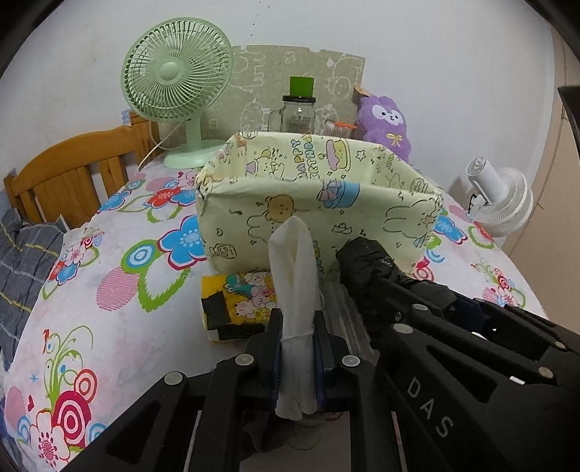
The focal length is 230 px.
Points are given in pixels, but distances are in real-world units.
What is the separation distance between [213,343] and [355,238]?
13.7 cm

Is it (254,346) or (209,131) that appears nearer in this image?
(254,346)

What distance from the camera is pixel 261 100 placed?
1.758 ft

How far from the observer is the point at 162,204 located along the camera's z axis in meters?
0.32

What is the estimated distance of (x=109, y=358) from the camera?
0.413 feet

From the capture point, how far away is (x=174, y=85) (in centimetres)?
30.0

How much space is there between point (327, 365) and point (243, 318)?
9.1 cm

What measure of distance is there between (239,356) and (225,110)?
2.041 ft

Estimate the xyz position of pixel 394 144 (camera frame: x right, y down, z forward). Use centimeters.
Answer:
(24.9, -22.6, 48.6)

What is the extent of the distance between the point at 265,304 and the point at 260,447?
3.98 inches

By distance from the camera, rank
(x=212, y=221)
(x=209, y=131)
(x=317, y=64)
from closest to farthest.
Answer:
(x=212, y=221) → (x=317, y=64) → (x=209, y=131)

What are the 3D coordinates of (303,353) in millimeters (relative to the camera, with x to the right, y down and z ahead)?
(6, 50, 89)

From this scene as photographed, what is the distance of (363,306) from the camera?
14.0 cm

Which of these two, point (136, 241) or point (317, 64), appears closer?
point (136, 241)

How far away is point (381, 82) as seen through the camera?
51.4 cm

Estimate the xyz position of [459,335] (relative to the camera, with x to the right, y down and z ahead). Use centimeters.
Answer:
(5.7, 3.2, 5.7)

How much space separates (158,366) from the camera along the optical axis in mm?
131

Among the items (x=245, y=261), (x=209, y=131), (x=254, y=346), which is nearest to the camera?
(x=254, y=346)

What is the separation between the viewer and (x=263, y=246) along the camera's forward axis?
0.583ft

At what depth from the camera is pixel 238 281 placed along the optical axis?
174 millimetres

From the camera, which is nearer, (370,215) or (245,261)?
(370,215)

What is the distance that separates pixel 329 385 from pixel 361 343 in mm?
88

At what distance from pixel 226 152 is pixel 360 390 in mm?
220
